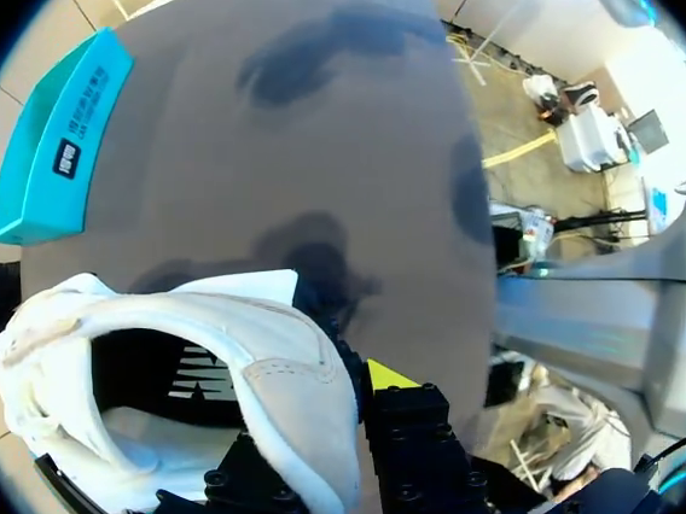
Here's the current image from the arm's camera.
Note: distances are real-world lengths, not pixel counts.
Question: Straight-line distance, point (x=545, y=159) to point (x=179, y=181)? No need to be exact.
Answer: Roughly 204 cm

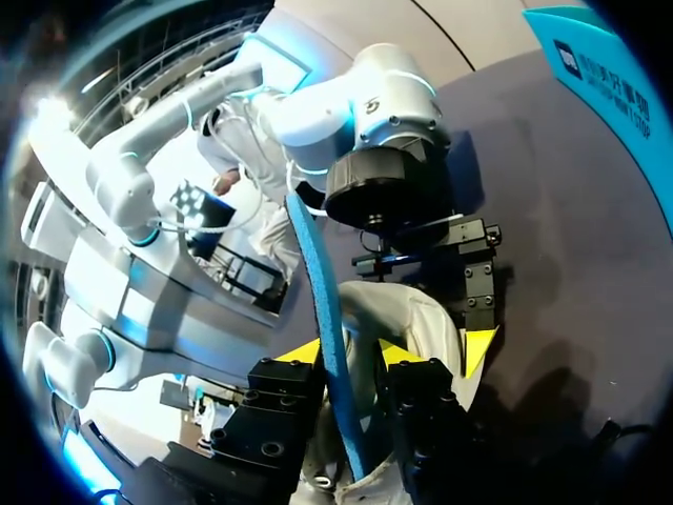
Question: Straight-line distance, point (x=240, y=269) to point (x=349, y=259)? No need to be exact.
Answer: Roughly 242 cm

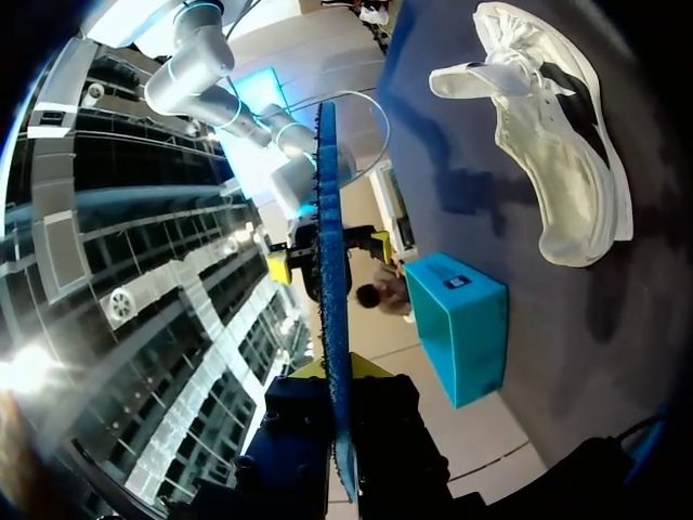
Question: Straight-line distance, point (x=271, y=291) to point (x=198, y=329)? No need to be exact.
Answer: Roughly 293 cm

